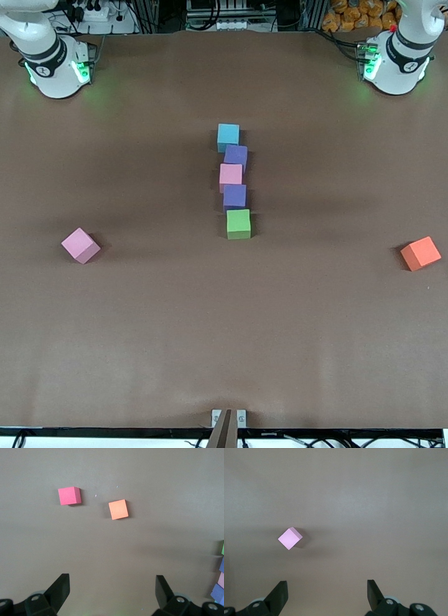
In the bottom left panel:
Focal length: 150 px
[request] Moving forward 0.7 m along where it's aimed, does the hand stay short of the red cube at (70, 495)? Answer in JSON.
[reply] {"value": false}
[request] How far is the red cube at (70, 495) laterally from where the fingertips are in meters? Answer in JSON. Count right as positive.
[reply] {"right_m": -0.175}
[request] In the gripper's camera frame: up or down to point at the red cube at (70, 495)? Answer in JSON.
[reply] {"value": "up"}
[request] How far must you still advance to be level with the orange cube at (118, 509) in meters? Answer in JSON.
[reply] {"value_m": 0.365}
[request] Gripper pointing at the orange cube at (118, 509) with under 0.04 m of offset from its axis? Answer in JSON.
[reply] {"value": false}
